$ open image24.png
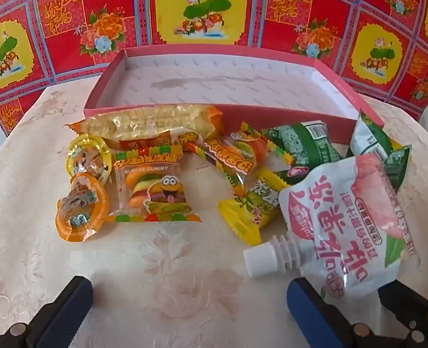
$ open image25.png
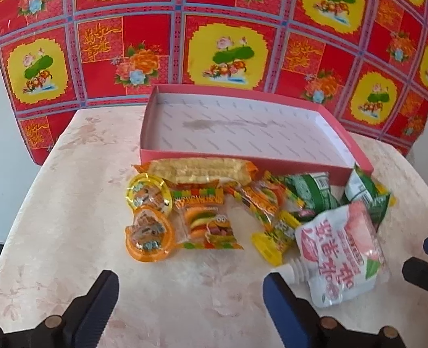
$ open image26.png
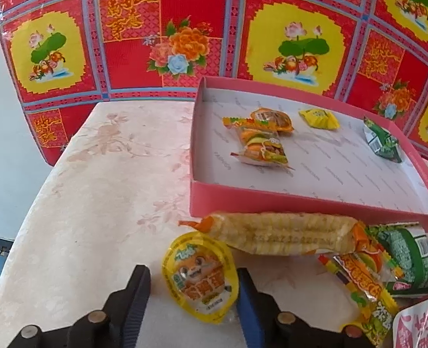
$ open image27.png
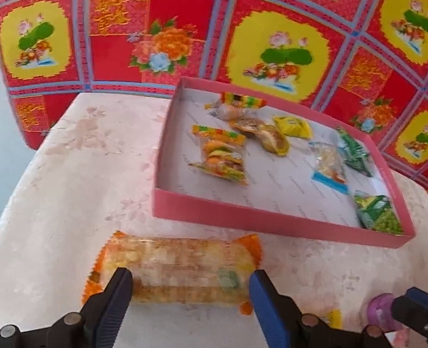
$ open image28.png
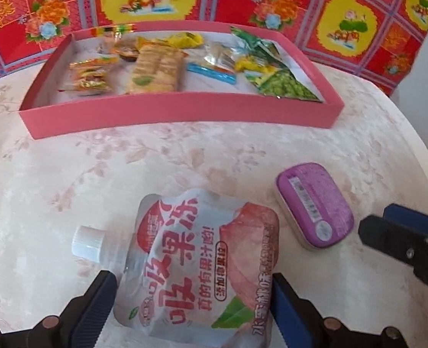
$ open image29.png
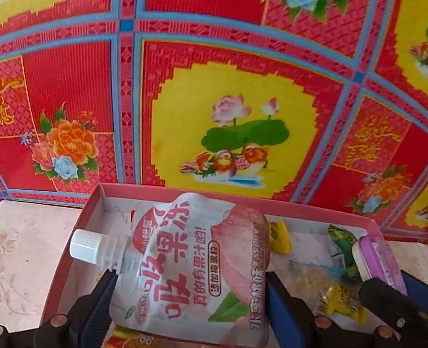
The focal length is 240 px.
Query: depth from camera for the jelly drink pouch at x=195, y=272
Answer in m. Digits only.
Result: 0.094
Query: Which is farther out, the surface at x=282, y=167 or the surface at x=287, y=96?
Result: surface at x=282, y=167
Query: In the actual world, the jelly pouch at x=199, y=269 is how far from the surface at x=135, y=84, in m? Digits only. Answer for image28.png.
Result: 0.146
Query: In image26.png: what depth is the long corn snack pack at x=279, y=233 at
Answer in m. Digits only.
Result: 0.108
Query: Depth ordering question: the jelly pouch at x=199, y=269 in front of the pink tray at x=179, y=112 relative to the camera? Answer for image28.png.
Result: yes
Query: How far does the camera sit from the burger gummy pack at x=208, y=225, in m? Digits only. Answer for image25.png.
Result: 0.165
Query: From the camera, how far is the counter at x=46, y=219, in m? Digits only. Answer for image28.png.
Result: 0.118
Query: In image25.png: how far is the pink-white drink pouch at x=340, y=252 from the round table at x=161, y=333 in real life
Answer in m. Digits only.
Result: 0.141
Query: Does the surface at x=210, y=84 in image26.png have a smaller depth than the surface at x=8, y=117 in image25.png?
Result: yes
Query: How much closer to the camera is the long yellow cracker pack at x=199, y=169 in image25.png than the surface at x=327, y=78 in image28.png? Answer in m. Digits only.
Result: 0.107
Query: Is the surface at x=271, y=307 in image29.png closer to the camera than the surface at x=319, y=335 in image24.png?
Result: no
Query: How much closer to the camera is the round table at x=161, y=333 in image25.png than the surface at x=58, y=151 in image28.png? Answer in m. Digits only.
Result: 0.030
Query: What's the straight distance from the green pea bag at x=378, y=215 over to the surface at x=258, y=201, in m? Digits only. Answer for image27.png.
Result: 0.119
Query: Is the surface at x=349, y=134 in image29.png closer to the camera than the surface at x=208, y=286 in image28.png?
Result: no
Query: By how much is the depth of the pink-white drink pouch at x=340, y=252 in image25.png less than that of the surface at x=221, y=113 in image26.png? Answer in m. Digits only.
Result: 0.096
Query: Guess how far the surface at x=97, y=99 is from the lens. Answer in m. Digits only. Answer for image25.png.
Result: 0.324
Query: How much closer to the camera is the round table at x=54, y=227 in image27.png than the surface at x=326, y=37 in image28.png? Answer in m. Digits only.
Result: 0.162
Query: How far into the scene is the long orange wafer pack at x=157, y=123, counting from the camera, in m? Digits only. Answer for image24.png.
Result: 0.138
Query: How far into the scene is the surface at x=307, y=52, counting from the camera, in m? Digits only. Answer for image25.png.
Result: 0.312
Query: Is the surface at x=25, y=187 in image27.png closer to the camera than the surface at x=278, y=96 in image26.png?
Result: yes
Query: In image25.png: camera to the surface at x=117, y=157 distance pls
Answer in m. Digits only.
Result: 0.241
